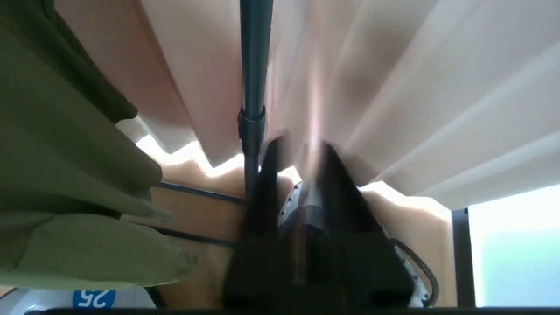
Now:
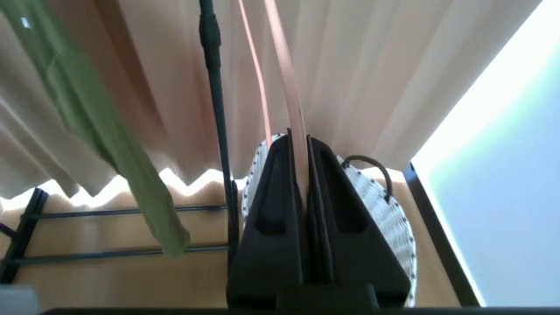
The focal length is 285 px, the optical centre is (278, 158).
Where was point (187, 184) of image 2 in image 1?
[213, 165]
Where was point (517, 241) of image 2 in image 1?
out of view
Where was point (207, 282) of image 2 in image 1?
[212, 277]
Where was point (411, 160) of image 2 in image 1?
[467, 207]
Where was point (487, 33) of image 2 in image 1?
out of view
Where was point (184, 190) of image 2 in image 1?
[209, 170]
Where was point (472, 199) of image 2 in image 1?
[521, 291]
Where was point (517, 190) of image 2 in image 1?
out of view
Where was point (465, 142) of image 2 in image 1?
[546, 230]
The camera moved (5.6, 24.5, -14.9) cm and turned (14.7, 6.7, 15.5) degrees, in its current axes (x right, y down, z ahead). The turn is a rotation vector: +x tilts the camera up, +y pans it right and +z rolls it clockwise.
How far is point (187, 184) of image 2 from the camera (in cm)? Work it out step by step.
Same point in image 1: (213, 165)
Lens distortion: small
Without the rotation = (213, 165) rotated by (-14.7, -6.7, -15.5) degrees = (188, 265)
Disparity in y = 265 - 184 = 81 px
Pixels from centre = 265 - 158 = 107 px
Depth = (focal length * move down - pixels from centre * move ahead) / disparity = (285 * 24.5 - 107 * (-14.9)) / 81 = (6982.5 - (-1594.3)) / 81 = 8576.8 / 81 = 105.9 cm
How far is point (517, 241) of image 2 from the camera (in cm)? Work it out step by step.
Same point in image 1: out of view, so can't triangulate
Depth ≈ 75.9 cm
